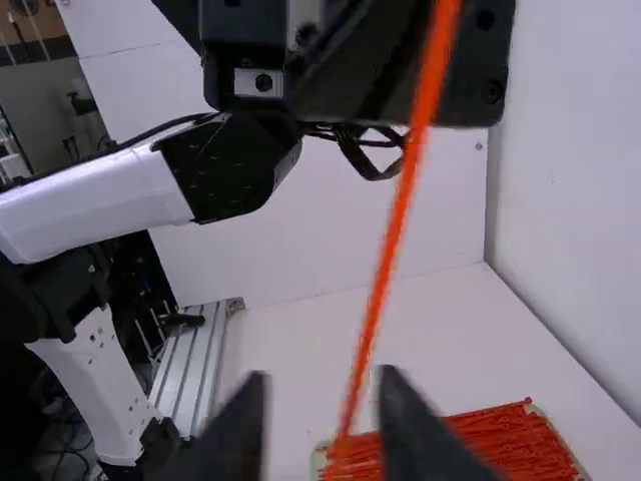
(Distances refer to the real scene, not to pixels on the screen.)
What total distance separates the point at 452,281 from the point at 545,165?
0.35 m

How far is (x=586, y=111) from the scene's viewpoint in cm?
60.5

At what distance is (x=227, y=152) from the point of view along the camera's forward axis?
8.51 inches

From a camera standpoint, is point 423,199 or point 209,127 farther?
point 423,199

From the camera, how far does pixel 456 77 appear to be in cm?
12.3

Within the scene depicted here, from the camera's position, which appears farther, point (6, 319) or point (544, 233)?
point (544, 233)

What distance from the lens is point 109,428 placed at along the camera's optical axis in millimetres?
72

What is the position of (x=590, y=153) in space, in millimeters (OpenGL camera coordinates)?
(423, 144, -612)

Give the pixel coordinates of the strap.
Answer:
[396,230]

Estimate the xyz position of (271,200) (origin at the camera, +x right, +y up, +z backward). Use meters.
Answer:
(-0.110, 0.097, -0.866)

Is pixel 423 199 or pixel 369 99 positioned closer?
pixel 369 99

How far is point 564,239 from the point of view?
71.4cm

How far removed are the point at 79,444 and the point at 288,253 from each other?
2.847 ft

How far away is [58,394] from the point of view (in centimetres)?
172.2

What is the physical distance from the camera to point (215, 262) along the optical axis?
92.2 centimetres

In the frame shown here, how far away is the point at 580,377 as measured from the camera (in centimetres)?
67.1

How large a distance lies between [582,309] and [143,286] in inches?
63.62

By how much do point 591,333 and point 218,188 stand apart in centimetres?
72.8
